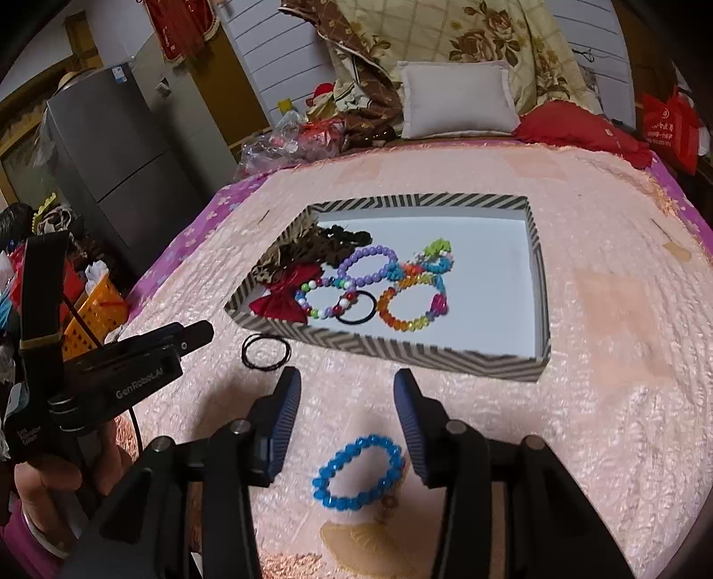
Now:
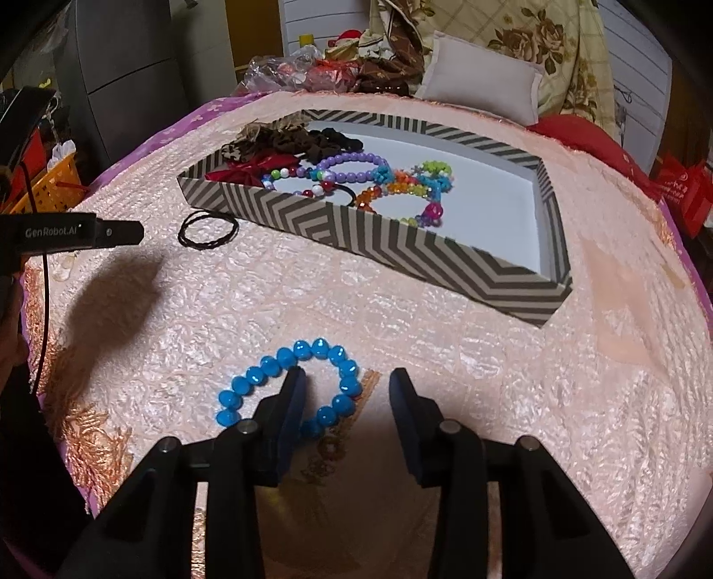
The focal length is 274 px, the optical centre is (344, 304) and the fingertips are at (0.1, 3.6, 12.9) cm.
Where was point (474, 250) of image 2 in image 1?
[466, 352]
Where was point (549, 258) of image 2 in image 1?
[539, 321]
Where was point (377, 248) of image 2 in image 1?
[399, 356]
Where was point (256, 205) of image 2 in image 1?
[301, 334]
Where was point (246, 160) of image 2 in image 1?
[277, 280]
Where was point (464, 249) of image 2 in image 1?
[459, 352]
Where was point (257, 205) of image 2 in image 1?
[302, 333]
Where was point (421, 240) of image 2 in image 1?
[428, 351]
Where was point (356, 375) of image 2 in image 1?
[399, 453]
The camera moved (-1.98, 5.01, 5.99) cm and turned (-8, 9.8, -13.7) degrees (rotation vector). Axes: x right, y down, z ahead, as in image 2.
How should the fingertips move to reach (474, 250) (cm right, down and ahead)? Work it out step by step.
In image 1: (466, 352)
Lens distortion: too large to triangulate
Depth by eye ≈ 12.4 cm
Right of the camera ≈ 6.5 cm
Down from the camera ≈ -2.7 cm
From the fingertips = (right, down, depth) - fingertips = (6.5, -2.7, 12.4) - (0.1, 3.6, 12.9) = (6.4, -6.3, -0.5) cm
Between the fingers? no
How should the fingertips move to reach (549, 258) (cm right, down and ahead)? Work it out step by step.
In image 1: (539, 321)
Lens distortion: too large to triangulate
Depth by eye ≈ 14.8 cm
Right of the camera ≈ 14.2 cm
Down from the camera ≈ -3.2 cm
From the fingertips = (right, down, depth) - fingertips = (14.2, -3.2, 14.8) - (0.1, 3.6, 12.9) = (14.1, -6.8, 1.9) cm
Between the fingers? no
